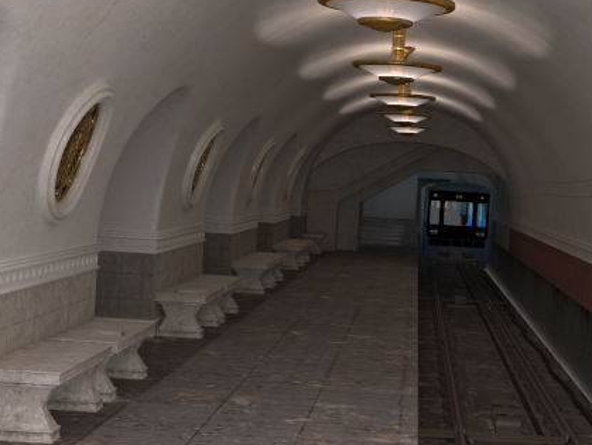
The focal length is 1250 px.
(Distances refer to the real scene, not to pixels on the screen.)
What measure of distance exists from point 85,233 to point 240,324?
5.19 meters

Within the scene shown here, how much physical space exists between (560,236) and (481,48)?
6.09 metres

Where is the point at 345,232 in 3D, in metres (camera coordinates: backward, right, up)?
(-35.69, 1.42, -0.28)

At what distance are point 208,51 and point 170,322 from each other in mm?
3694

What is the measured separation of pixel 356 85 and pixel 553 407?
9.61 m

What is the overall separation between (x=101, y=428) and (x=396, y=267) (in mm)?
20087

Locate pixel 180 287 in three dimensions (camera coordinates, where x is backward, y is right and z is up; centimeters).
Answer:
(-1587, -144, -81)

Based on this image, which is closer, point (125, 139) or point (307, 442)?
point (307, 442)

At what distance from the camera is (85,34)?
361 inches

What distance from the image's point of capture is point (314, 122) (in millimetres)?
26319

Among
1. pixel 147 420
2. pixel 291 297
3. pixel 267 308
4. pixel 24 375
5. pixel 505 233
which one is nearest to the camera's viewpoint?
pixel 24 375

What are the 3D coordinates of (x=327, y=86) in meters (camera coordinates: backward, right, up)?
(-22.08, 0.55, 2.39)

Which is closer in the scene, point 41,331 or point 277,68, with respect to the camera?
point 41,331

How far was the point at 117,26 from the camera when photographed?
31.7ft

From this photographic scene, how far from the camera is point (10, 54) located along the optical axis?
8176 mm

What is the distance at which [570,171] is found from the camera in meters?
19.0

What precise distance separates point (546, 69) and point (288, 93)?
19.2 feet

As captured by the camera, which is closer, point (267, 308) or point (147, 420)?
point (147, 420)

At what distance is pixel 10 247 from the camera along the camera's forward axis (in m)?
9.60

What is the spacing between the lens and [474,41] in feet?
53.1

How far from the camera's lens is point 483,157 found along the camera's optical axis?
3283cm

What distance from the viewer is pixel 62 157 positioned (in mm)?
10317

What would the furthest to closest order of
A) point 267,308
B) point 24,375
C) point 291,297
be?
1. point 291,297
2. point 267,308
3. point 24,375
